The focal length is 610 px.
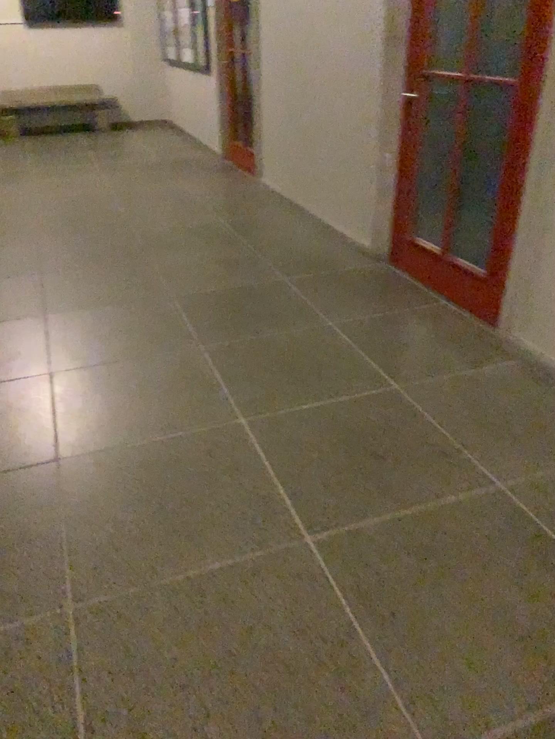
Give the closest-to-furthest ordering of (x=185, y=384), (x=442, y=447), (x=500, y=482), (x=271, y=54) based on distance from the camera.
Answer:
1. (x=500, y=482)
2. (x=442, y=447)
3. (x=185, y=384)
4. (x=271, y=54)

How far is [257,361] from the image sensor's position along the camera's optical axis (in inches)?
110

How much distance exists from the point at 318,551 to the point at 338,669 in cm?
38

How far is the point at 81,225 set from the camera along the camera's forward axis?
15.5 feet

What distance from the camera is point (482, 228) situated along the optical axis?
2.99m

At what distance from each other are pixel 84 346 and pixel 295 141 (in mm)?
2674

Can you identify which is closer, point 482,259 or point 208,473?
point 208,473

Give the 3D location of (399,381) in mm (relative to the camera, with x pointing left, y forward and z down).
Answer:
(-526, 2627, 84)

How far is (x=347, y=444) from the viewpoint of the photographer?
2.24 m

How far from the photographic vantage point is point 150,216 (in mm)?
4879

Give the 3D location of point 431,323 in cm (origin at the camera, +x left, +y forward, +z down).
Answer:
(-79, 312, -19)

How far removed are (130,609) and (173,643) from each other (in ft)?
0.55

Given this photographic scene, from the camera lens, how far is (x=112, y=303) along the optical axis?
3424 mm

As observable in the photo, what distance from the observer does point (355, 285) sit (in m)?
3.59

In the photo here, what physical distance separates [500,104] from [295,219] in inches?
87.3

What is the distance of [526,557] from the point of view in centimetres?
176

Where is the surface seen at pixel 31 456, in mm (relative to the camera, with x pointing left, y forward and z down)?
(885, 2217, 343)

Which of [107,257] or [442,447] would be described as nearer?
[442,447]

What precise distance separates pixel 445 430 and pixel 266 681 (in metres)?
1.20

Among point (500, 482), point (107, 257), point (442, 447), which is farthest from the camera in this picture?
point (107, 257)

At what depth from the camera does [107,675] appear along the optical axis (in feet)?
4.78

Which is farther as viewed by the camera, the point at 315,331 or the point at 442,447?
the point at 315,331

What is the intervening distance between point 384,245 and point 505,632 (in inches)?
109
